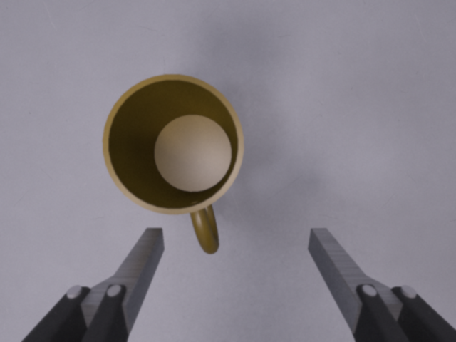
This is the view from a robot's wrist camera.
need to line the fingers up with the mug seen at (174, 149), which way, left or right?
Relative to the gripper, the mug seen at (174, 149) is on the left.

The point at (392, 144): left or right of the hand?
To center on the point at (392, 144), the arm must translate right.

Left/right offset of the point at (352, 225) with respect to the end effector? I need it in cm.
The left/right displacement of the point at (352, 225) relative to the tool tip is 11.2 cm right.

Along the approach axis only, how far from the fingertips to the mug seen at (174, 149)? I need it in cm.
The mug seen at (174, 149) lies ahead of the gripper tips, along the gripper axis, by 8.1 cm.

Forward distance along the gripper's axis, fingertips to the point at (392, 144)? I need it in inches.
Along where the gripper points, the separation between its tips and the point at (392, 144) is 3.6 in.

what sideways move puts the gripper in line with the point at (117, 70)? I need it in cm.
The side-to-side move that centers the gripper on the point at (117, 70) is 10.3 cm left.

